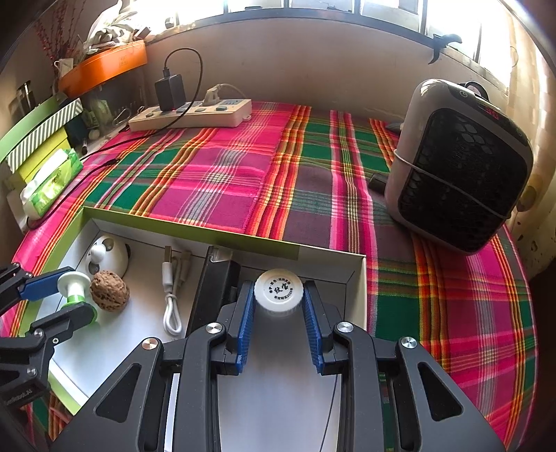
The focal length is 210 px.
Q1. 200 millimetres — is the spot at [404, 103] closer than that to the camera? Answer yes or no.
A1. no

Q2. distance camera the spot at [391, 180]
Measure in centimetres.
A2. Approximately 15.4 centimetres.

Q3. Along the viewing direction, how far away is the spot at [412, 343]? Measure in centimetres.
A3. 6.2 centimetres.

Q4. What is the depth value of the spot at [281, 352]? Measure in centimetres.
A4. Roughly 11.0 centimetres from the viewpoint.

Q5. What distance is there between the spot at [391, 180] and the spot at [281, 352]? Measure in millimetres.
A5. Approximately 150 millimetres.

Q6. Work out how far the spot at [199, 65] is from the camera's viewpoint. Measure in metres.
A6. I'd estimate 0.365 metres.

